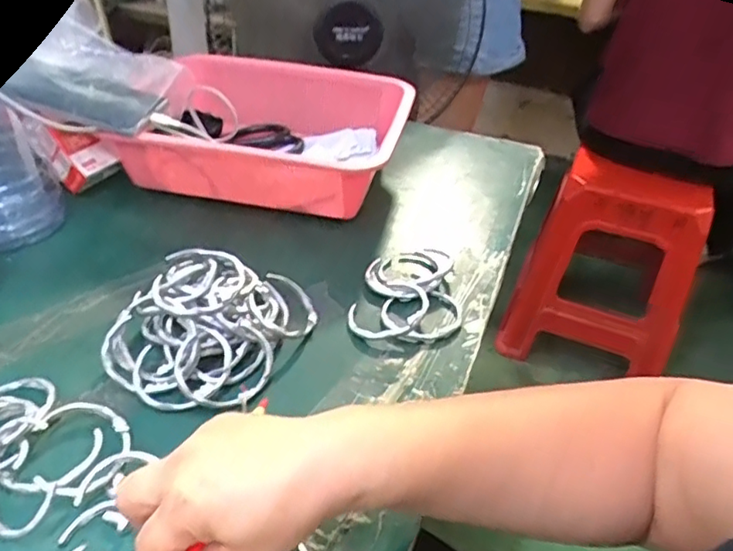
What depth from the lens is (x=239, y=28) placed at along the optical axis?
5.091 ft

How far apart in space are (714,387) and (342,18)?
643mm

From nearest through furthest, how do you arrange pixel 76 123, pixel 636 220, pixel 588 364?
pixel 76 123 < pixel 636 220 < pixel 588 364

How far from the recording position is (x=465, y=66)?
2.817ft

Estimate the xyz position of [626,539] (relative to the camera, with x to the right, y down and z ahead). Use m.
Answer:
(0.144, 0.146, 0.324)

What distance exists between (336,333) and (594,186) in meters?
0.915

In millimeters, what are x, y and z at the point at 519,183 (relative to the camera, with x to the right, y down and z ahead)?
(172, -102, 654)

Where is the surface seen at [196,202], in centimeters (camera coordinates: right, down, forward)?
(-17.5, -7.5, 60.1)

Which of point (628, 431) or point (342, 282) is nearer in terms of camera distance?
point (628, 431)

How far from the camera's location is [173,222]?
588mm

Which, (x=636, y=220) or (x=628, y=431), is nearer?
(x=628, y=431)

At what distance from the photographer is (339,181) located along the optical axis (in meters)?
0.525

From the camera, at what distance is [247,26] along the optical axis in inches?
60.06

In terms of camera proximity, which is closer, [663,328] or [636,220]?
[636,220]

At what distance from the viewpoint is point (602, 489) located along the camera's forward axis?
31.8 cm

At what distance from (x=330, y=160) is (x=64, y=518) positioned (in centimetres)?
42.4

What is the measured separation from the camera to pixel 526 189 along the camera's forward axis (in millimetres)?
638

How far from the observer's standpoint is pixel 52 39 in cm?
59.8

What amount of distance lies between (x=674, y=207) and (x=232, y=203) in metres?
0.918

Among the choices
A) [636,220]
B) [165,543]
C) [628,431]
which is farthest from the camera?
[636,220]

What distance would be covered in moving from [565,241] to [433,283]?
89.8 cm

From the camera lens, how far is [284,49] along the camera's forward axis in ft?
4.794

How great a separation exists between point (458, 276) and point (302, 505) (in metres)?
0.295
